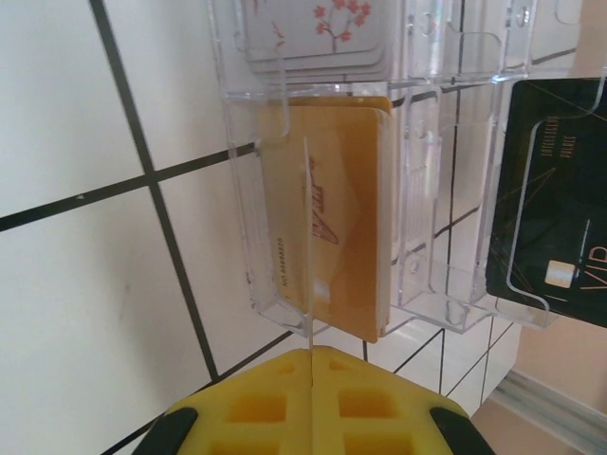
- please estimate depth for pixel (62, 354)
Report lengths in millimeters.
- Pixel (62, 354) is at a depth of 125 mm.
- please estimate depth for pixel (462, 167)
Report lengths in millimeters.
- Pixel (462, 167) is at a depth of 268 mm.
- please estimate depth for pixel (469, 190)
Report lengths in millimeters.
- Pixel (469, 190) is at a depth of 284 mm.
